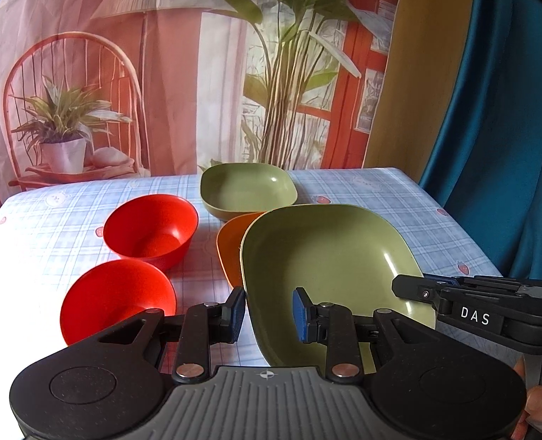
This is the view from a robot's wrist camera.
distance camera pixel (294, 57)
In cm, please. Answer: 41.9 centimetres
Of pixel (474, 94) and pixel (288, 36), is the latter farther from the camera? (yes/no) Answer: no
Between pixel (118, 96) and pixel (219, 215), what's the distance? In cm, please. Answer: 32.7 centimetres
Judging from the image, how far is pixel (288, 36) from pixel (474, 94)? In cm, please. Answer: 46.7 centimetres
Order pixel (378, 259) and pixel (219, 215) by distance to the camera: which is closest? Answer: pixel (378, 259)
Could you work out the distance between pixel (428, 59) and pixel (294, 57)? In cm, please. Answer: 32.0 centimetres
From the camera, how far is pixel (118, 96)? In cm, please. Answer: 40.3 centimetres
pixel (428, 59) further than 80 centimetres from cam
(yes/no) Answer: no
